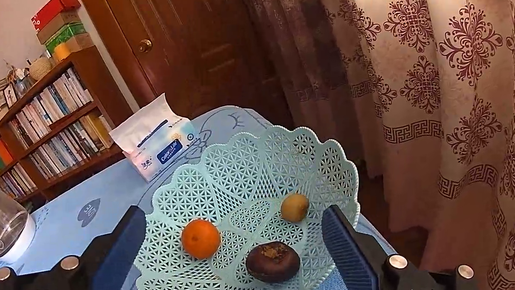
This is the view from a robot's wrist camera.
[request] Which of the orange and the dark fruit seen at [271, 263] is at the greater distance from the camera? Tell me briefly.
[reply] The orange, it's more distant.
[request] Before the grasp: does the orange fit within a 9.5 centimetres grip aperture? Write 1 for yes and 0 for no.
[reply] 1
